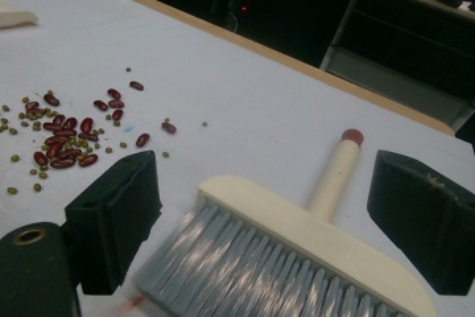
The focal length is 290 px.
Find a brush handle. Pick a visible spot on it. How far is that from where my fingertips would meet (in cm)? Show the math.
Where the fingertips would meet: at (263, 180), depth ≈ 11.2 cm
Brush handle: at (326, 198), depth ≈ 23.4 cm
Forward = object depth - fingertip depth = 23.4 - 11.2 = 12.2 cm
Right of the fingertips ≈ 6.2 cm
Down from the fingertips ≈ 2.4 cm
Total distance = √(forward² + right² + down²) = √(12.2² + 6.2² + 2.4²) = 13.9 cm
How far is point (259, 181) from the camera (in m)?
0.243
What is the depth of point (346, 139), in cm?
29.7
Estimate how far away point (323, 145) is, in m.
0.306
